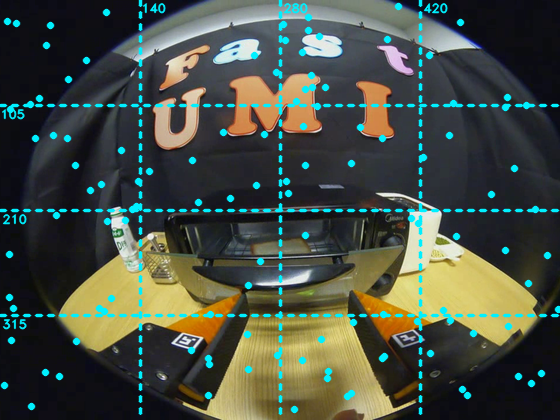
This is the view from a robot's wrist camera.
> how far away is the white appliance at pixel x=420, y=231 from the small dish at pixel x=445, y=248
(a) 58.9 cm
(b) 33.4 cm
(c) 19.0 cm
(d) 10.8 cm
c
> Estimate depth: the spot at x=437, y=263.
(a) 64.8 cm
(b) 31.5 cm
b
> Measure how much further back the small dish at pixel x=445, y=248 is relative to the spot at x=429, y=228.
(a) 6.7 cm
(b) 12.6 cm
a
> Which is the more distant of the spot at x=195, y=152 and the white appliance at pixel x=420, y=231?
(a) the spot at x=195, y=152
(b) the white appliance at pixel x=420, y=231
a
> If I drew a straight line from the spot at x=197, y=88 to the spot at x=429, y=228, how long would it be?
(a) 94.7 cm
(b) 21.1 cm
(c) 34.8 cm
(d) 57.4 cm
a
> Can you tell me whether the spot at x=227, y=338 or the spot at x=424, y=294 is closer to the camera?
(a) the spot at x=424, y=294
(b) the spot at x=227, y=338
b
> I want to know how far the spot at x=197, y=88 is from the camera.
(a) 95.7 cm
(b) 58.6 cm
b
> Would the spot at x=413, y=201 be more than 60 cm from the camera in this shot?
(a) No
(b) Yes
a
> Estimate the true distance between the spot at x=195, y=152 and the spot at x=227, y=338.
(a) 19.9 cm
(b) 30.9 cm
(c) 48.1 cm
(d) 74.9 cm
d
